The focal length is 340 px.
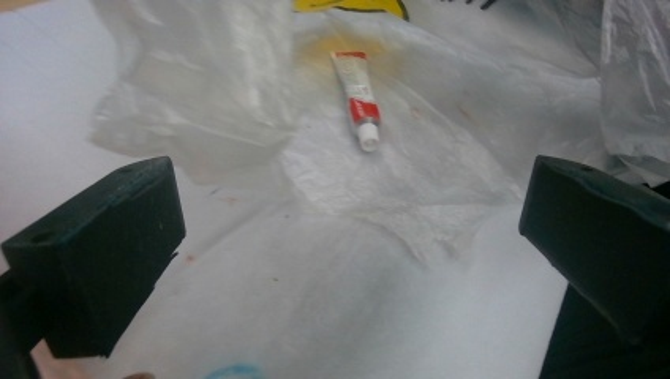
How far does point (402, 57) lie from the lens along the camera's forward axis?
34.1cm

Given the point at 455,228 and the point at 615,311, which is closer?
the point at 615,311

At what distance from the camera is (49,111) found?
0.795ft

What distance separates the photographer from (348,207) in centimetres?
22.4

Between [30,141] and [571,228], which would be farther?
[30,141]

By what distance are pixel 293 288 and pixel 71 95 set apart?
0.22 m

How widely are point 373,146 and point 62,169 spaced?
20.5 centimetres

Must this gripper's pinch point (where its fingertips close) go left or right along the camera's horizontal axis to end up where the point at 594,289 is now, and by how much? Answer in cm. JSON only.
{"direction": "right", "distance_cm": 4.4}

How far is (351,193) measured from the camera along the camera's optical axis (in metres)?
0.23

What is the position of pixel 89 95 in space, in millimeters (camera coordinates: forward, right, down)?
(256, -185, -71)

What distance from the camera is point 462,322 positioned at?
0.19 metres

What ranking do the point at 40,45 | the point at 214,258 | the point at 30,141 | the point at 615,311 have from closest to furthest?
the point at 615,311, the point at 214,258, the point at 30,141, the point at 40,45

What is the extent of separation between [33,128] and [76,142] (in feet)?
0.11

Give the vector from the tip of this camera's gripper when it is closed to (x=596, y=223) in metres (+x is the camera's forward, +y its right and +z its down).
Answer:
(-0.043, 0.045, 0.011)

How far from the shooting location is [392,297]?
0.19 meters

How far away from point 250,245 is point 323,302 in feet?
0.17

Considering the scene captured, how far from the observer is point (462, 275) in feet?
0.67

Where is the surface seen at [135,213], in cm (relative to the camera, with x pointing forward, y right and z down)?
(6.7, -4.0, 0.5)

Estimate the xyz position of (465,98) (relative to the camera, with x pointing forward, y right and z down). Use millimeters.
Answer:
(313, 119, -84)

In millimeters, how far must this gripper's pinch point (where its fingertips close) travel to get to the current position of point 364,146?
146

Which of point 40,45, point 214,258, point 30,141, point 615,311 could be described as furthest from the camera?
point 40,45

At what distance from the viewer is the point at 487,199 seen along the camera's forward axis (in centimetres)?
24.3

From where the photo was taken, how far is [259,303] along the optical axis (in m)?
0.18

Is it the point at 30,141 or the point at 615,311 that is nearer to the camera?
the point at 615,311

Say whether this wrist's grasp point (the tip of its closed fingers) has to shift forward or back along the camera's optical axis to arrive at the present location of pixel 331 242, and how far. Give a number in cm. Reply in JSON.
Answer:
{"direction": "forward", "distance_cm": 10.0}

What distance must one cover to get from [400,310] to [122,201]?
0.517 ft
